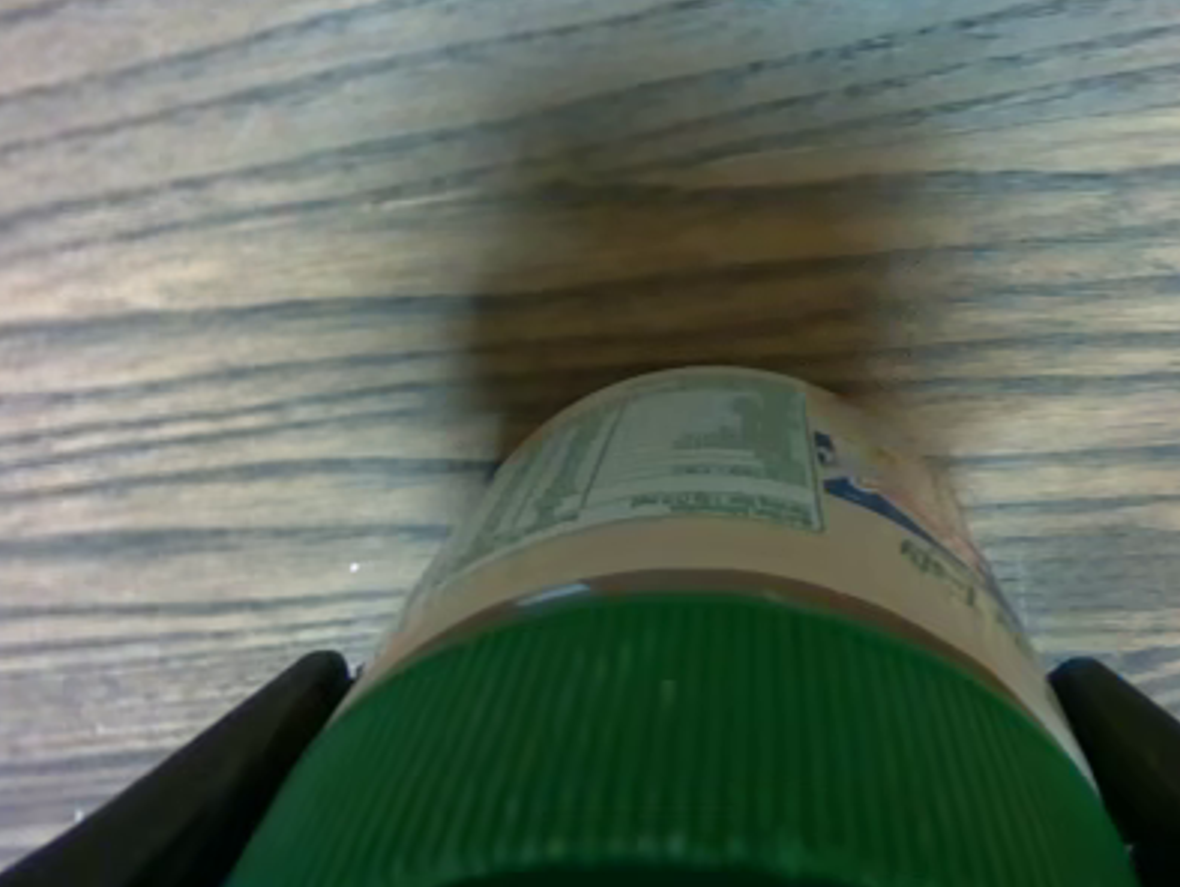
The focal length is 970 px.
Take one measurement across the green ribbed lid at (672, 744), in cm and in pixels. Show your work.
Real span ≈ 5.2 cm
Opposite edges: (312, 744), (1052, 744)
Span in the image = 1052 - 312 = 740 px
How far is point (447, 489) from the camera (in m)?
0.130
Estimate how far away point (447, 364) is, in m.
0.126
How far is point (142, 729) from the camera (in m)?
0.140
